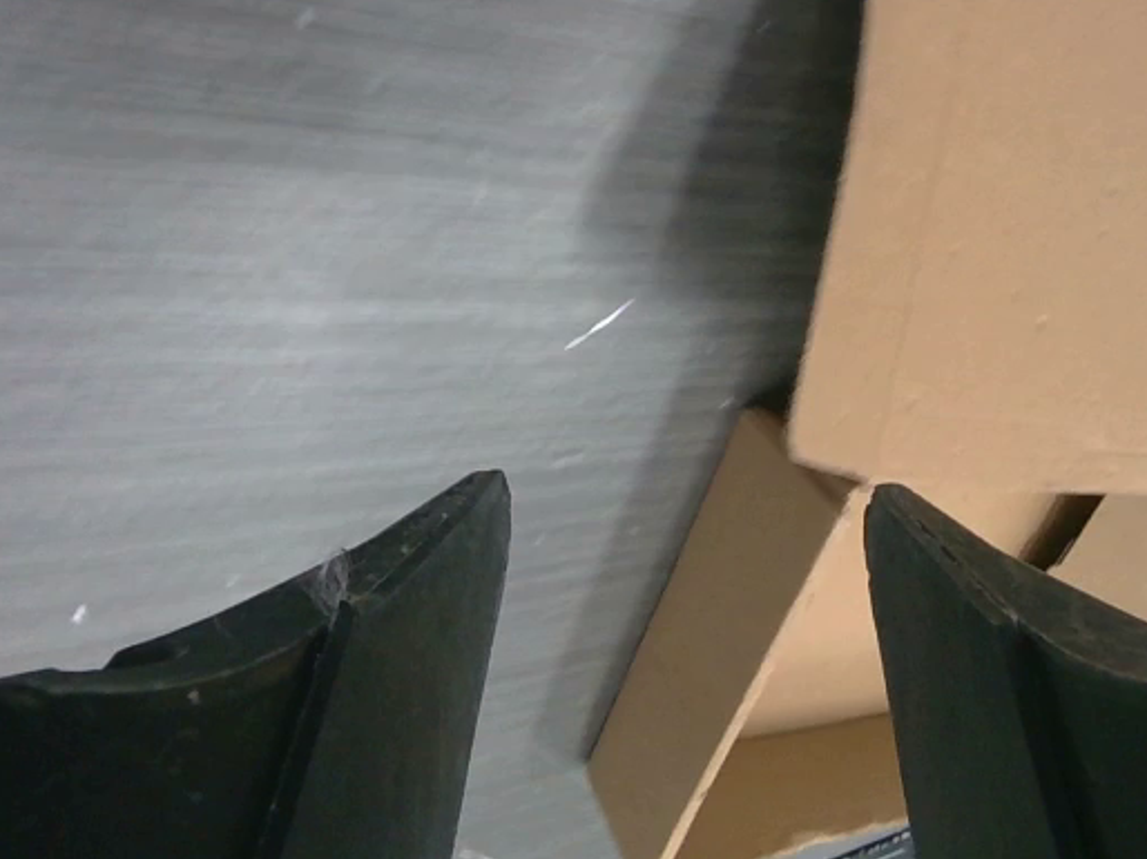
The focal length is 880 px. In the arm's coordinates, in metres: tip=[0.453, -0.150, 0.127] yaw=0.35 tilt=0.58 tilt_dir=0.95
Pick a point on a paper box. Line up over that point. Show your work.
Paper box: at (775, 768)
Where the gripper would land: (486, 246)
Error right in the image ≈ 0.099 m
Error up in the image ≈ -0.275 m
Image right, in the arm's axes = (cos(yaw), sin(yaw)) = (cos(0.35), sin(0.35)) = (0.939, 0.343)
Image up, in the arm's axes = (-sin(yaw), cos(yaw)) = (-0.343, 0.939)
Move = error right · image right + error up · image up = 0.099 · (0.939, 0.343) + (-0.275) · (-0.343, 0.939) = (0.187, -0.224) m
New position = tip + move = (0.453, -0.150) + (0.187, -0.224) = (0.640, -0.374) m
Length of the move = √(0.187² + (-0.224)²) = 0.292 m
Lined up before the move (within 0.02 m)? 0.292 ≥ 0.02, so no
